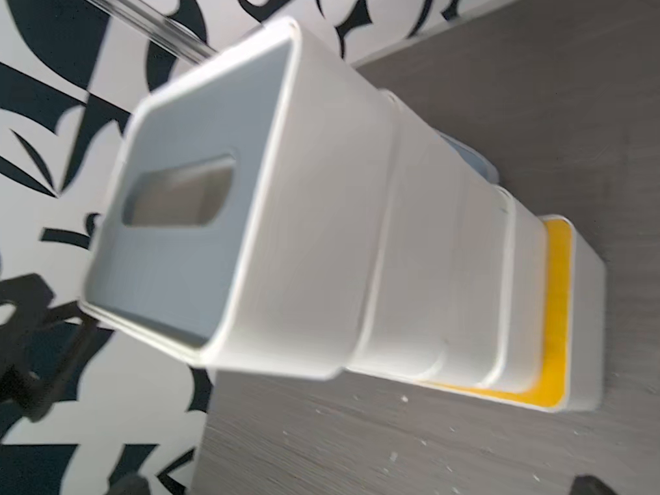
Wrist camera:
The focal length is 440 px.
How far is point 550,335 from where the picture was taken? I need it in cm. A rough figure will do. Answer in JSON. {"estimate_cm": 29}
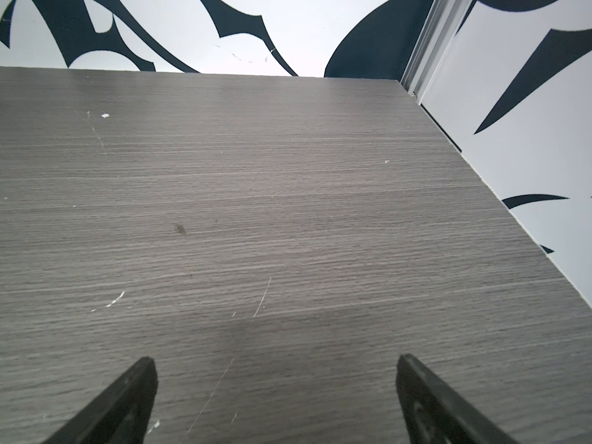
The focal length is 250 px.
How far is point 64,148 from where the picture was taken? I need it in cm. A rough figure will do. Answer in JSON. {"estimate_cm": 22}
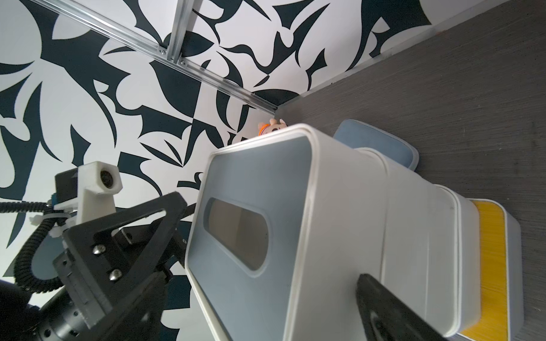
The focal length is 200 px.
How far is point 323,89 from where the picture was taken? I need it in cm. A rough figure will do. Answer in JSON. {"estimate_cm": 59}
